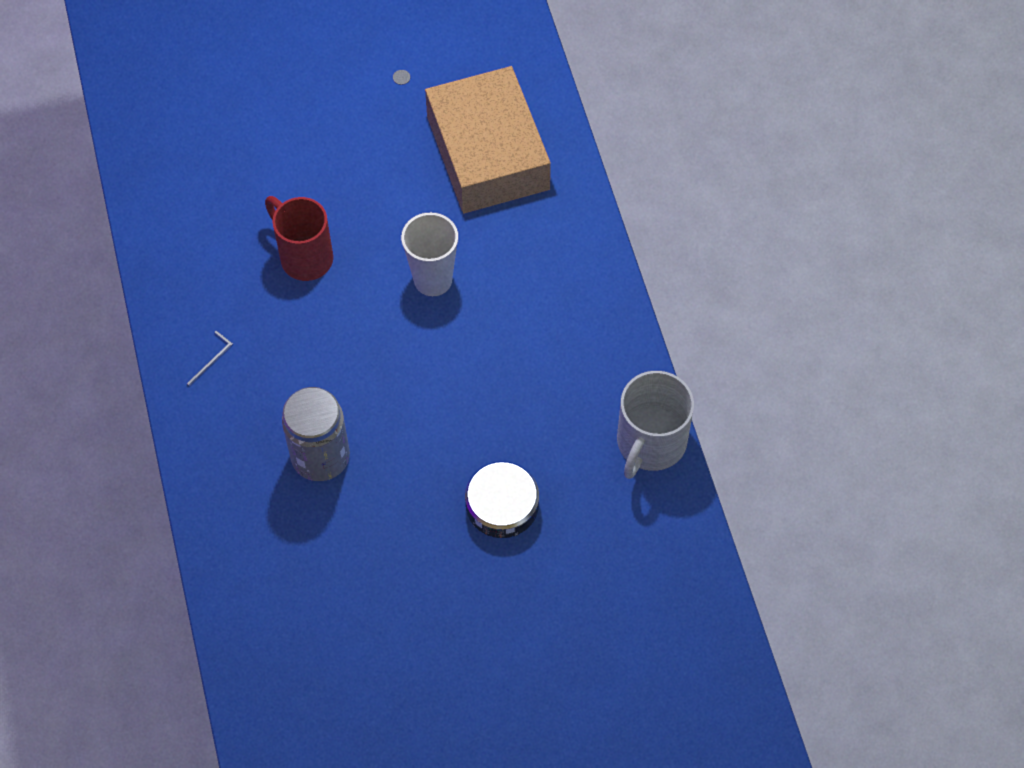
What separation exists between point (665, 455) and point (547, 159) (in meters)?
0.41

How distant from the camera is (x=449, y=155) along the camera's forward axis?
2365 mm

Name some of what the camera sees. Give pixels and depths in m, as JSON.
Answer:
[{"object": "jar", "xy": [315, 434], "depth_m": 2.125}, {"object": "can", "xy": [502, 499], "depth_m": 2.180}]

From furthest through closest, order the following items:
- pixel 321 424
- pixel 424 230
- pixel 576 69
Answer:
pixel 576 69
pixel 424 230
pixel 321 424

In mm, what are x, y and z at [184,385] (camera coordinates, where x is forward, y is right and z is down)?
(2287, -393, 2)

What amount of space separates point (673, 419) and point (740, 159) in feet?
3.54

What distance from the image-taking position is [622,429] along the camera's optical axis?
2.19 metres

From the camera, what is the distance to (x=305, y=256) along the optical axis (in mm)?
2301

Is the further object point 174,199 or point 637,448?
point 174,199

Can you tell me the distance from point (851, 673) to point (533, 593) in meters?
0.83

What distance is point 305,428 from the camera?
212.8cm

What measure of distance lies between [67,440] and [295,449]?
0.95 meters

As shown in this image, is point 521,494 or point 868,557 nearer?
point 521,494

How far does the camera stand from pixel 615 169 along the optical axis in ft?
10.58

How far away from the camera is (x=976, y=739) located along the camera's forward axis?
2.77 meters

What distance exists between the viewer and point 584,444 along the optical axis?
225.0cm

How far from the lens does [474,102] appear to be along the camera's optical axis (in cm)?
239.8

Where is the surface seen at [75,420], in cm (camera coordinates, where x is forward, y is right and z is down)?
(301.2, -69.0, 5.8)
